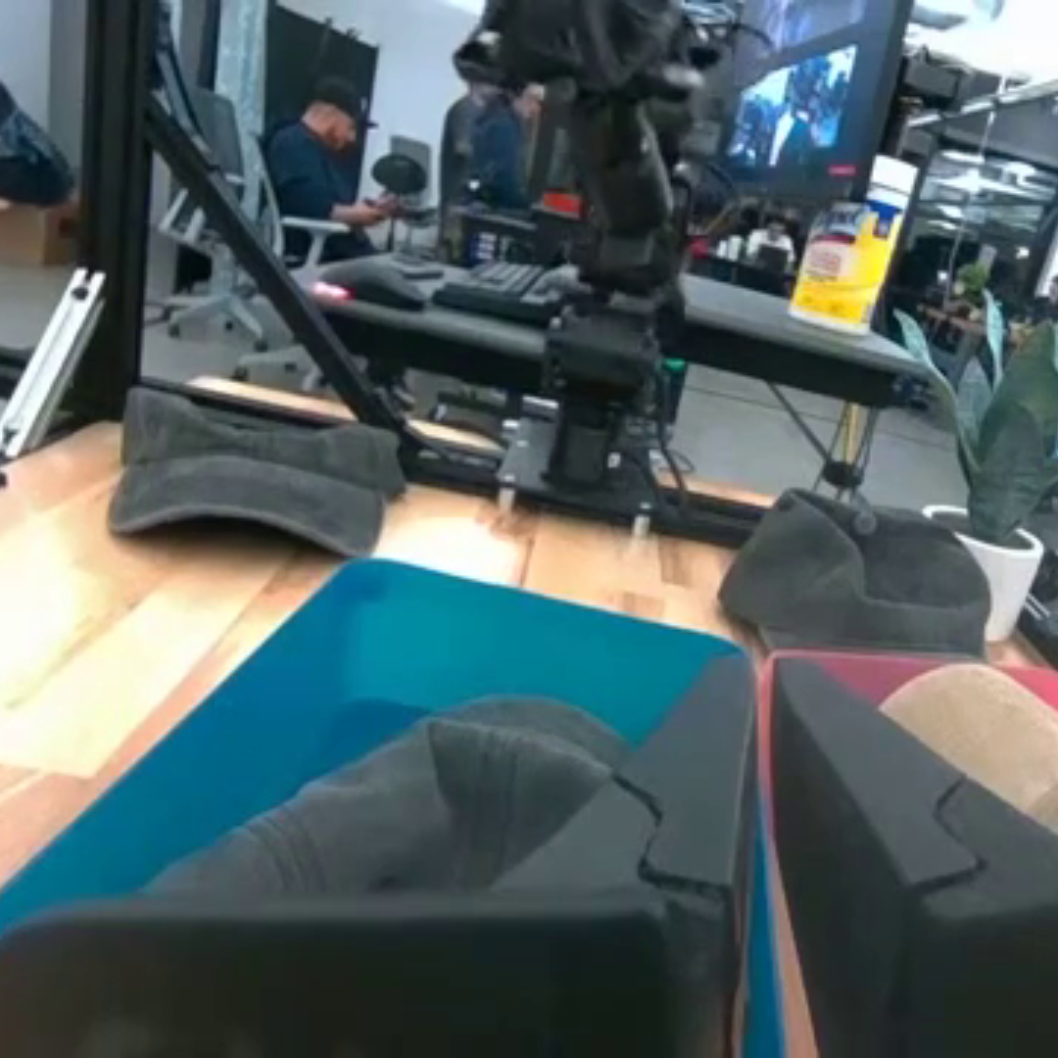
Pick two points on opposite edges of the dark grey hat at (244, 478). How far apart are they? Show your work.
Real size ≈ 15.9 cm
Endpoints: (123, 460), (382, 500)
Apparent size = √((382 - 123)² + (500 - 460)²) = 262 px
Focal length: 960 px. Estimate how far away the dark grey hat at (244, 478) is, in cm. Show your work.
Distance from the camera = focal length · real size / apparent size = 960 · 15.9 / 262 = 58.3 cm
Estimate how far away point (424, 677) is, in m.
0.442
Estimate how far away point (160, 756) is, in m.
0.291
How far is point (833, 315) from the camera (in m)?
1.214
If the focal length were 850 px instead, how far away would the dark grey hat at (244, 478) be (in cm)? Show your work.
Distance from the camera = focal length · real size / apparent size = 850 · 15.9 / 262 = 51.6 cm
